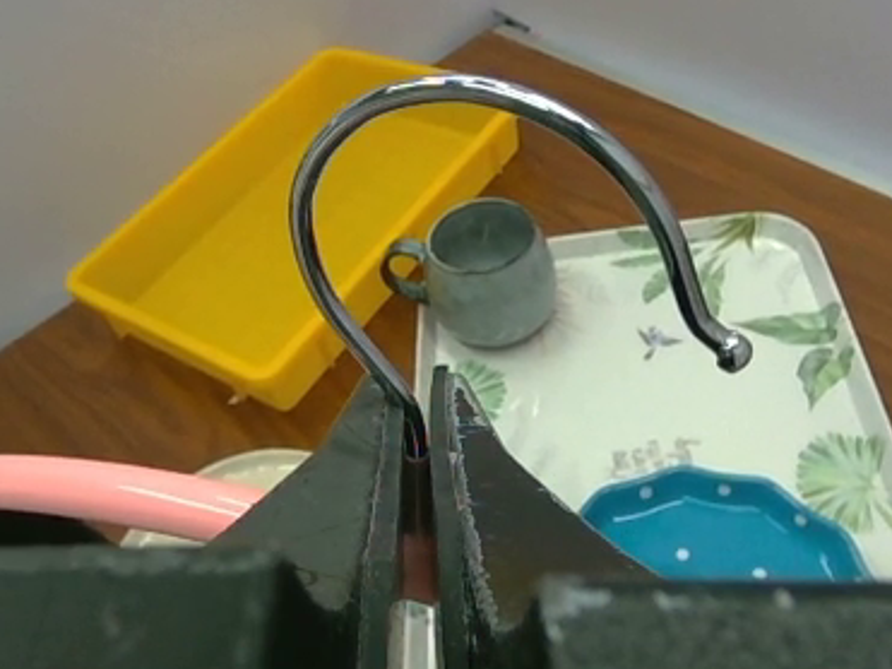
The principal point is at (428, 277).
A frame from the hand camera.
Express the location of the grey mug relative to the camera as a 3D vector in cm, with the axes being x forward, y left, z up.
(65.9, -4.4, -0.6)
